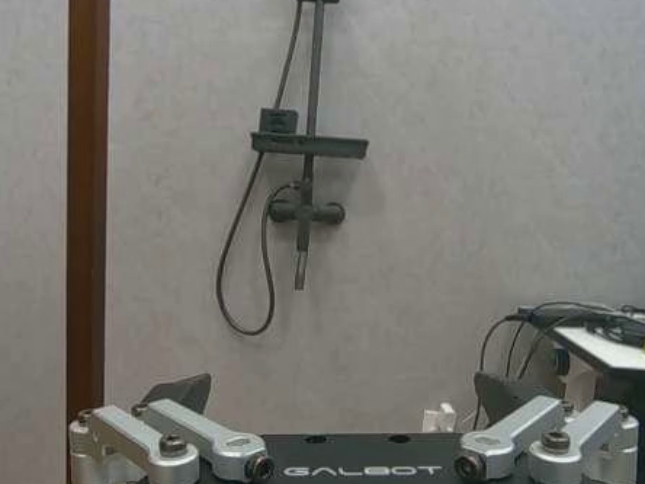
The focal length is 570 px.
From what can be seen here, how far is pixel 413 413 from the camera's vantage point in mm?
1545

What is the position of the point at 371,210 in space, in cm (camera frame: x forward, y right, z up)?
(149.5, 12.7, 8.2)

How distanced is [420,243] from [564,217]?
1.241 ft

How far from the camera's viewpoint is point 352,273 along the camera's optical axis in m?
1.511

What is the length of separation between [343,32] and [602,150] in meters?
0.726

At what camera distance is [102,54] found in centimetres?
70.5

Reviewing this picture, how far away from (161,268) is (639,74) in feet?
4.348

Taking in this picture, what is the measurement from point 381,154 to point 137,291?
0.740m

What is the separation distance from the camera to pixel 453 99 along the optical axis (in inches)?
57.69

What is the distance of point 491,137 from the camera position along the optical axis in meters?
1.473

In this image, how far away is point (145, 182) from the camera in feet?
4.908

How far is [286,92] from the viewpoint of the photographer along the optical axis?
146.8cm

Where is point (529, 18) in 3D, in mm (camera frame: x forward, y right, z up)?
(1443, 519, 561)

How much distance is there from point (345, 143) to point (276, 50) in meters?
0.320

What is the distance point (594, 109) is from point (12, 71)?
1.507 m

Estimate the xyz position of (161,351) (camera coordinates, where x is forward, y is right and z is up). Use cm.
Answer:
(153.7, -43.4, -29.6)

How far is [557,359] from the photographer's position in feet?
4.172

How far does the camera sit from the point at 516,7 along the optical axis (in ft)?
4.728
